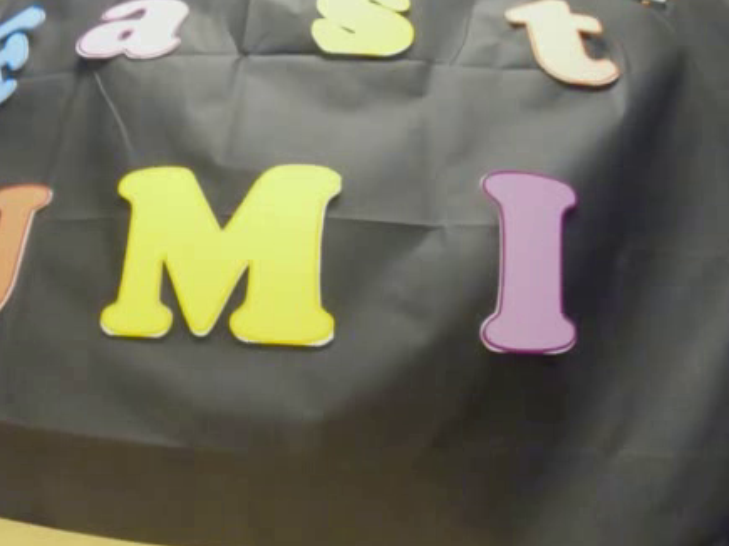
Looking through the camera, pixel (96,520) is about 68.2 centimeters away.
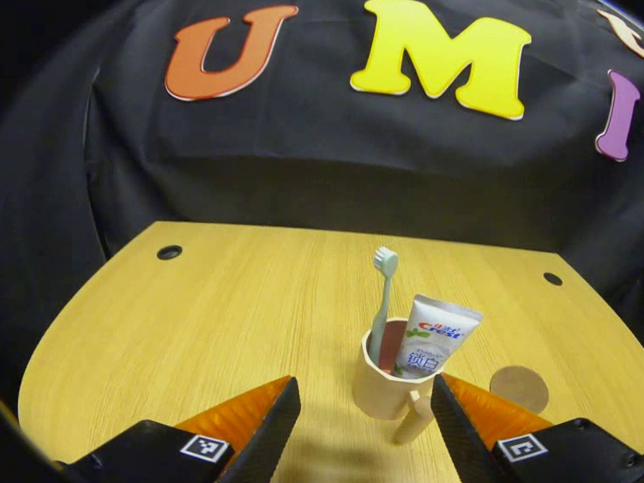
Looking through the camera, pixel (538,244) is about 51.2 centimeters away.
